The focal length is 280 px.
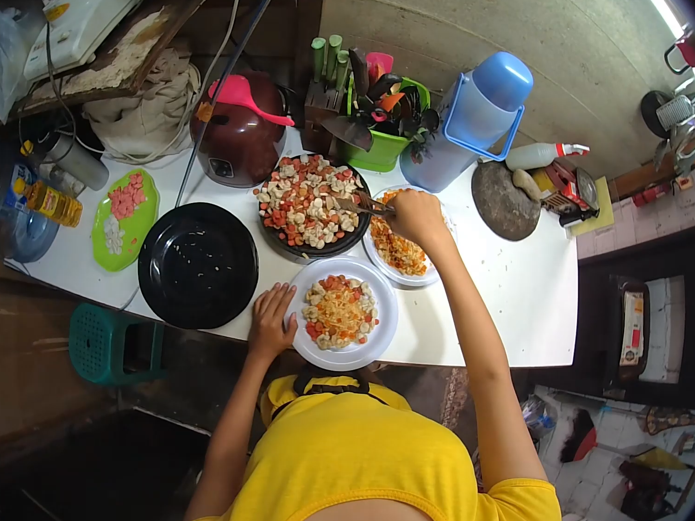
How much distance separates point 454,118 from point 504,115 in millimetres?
98

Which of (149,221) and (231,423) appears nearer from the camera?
(231,423)

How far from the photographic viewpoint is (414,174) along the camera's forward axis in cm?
62.2

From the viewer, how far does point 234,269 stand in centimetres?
48.1

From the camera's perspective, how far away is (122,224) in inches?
19.58

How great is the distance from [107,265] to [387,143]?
2.277ft

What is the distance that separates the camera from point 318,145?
0.60 m

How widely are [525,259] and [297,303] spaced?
2.025ft

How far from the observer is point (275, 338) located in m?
0.48

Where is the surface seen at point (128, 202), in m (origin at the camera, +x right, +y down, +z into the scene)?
(-0.493, -0.138, 0.491)

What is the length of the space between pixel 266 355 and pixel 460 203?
57.1 centimetres

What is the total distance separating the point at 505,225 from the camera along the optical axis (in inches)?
25.47

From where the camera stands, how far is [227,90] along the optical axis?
39.9 centimetres

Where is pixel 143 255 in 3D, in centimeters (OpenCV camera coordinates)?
(-38.0, -1.1, 43.2)

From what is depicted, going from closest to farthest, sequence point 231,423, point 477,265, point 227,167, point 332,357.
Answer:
point 231,423, point 227,167, point 332,357, point 477,265

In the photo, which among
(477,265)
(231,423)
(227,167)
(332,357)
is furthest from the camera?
(477,265)

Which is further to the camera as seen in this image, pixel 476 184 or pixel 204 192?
pixel 476 184

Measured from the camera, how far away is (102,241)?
0.47 metres

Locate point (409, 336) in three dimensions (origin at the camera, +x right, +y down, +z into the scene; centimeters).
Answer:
(13.1, 15.8, 57.4)

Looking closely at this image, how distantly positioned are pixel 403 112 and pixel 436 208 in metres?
0.21

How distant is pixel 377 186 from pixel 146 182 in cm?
54.3

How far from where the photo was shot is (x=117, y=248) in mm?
477

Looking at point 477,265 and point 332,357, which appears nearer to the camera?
point 332,357
